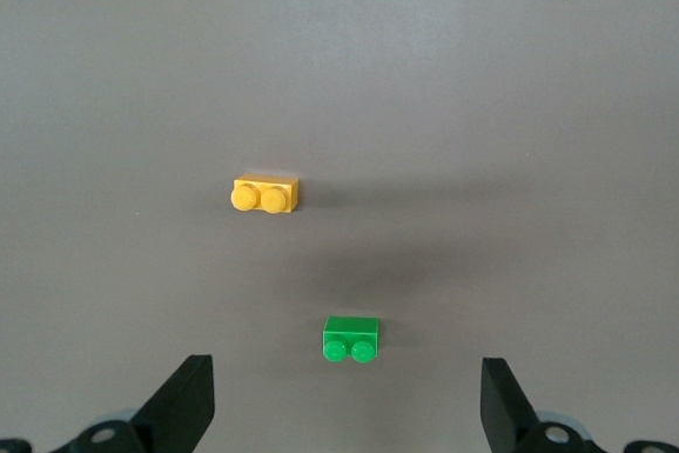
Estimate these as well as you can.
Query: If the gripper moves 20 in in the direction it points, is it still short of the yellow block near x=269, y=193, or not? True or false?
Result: False.
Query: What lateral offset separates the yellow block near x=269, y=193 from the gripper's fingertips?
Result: Just about 0.104 m left.
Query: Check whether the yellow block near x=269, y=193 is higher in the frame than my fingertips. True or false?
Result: True.
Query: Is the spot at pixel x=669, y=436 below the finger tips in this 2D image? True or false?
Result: True.
